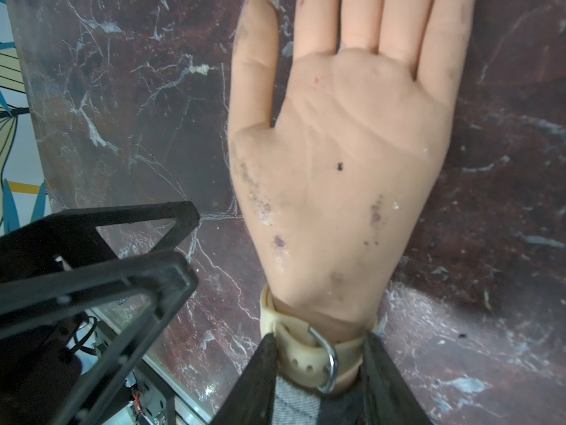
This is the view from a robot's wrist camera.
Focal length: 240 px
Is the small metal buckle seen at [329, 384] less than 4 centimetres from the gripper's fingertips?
yep
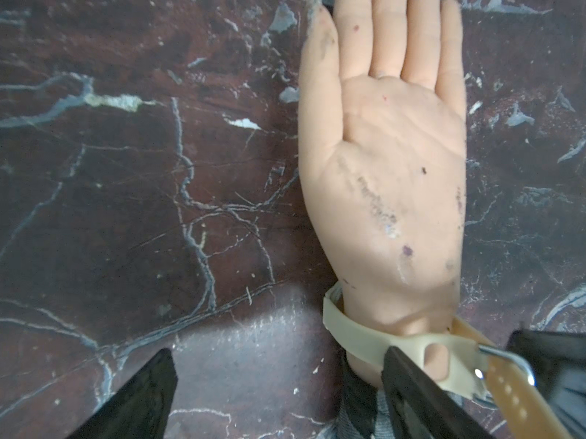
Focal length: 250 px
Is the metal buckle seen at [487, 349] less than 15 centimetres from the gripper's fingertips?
yep
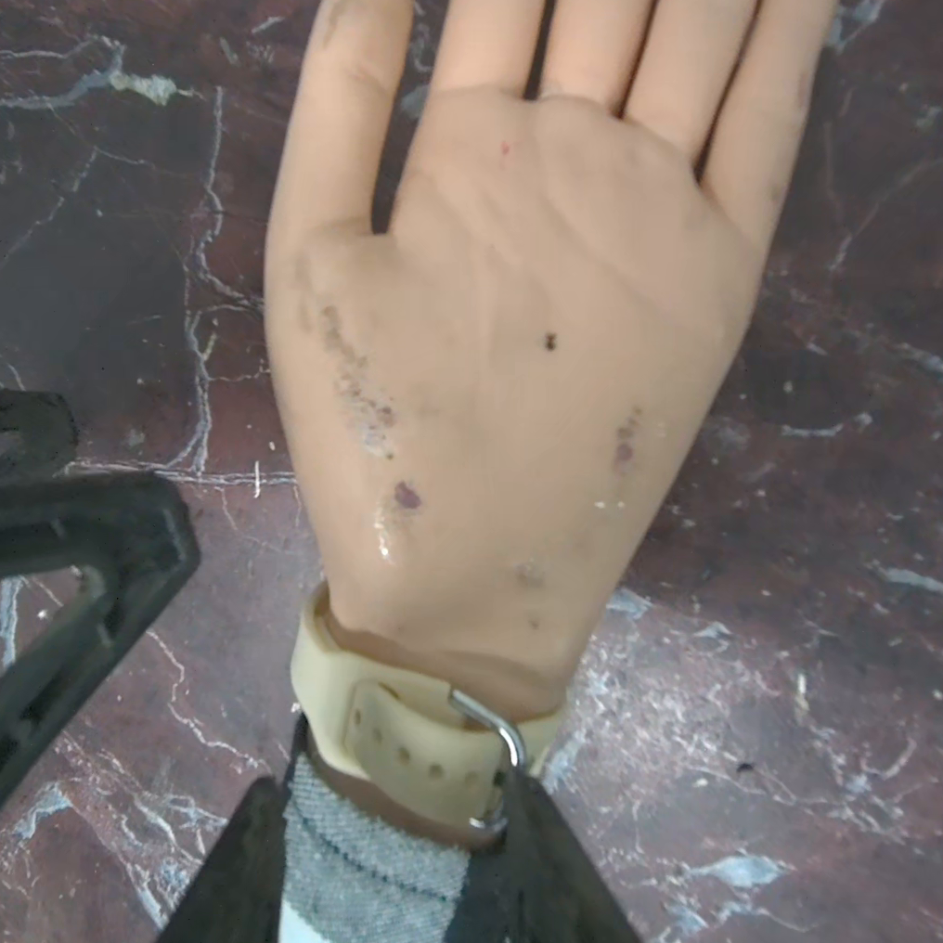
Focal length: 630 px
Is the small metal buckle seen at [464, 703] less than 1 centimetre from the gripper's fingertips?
nope
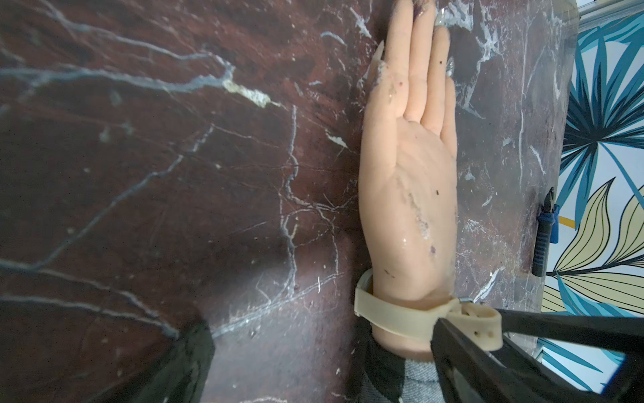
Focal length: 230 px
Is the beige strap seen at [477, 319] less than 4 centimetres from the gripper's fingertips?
nope
